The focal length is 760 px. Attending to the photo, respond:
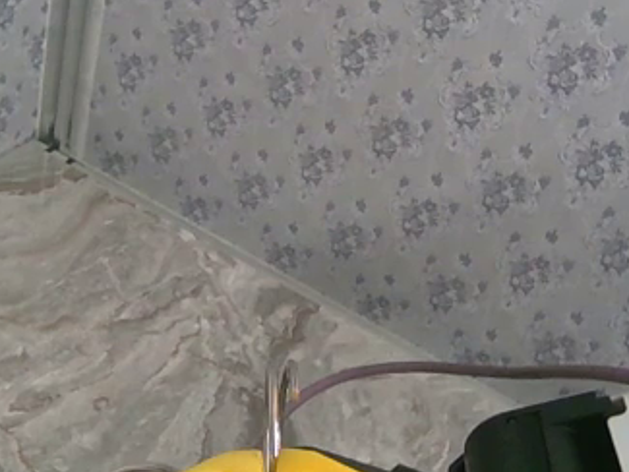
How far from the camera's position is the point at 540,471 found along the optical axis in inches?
12.11

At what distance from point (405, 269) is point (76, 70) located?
1.383 ft

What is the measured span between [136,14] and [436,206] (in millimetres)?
367

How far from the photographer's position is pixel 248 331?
0.705 meters

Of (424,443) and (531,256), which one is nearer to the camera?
(424,443)

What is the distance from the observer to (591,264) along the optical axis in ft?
2.330

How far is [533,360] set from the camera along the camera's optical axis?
78.5cm

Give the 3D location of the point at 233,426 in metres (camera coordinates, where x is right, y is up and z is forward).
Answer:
(-0.067, -0.154, 0.619)

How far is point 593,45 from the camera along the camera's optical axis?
621 mm

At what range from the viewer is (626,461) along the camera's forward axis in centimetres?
29.5

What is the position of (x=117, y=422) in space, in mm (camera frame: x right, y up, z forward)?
(-154, -146, 587)

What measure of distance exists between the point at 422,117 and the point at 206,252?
0.833ft

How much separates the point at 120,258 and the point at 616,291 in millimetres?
463

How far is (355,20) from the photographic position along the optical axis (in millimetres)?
689

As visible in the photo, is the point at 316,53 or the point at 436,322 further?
the point at 436,322

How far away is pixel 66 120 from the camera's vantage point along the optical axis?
864mm

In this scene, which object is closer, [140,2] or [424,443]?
[424,443]

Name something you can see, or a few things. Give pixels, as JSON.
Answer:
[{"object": "keyring", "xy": [277, 414]}]
